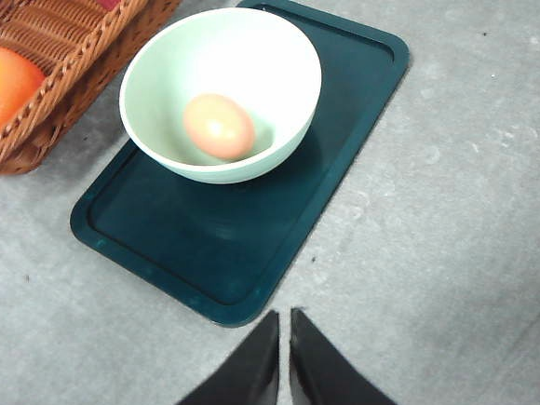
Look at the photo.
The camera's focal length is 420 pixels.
**The egg: how wide? [centimeters]**
5.6 cm.

**How far from the green bowl at (245, 55) is the dark tray at (216, 246)? [centimeters]**
14.7 cm.

**What is the distance between the camera and the egg? [centimeters]**
29.0 cm.

**Range to the green bowl? [centimeters]**
32.1 cm.

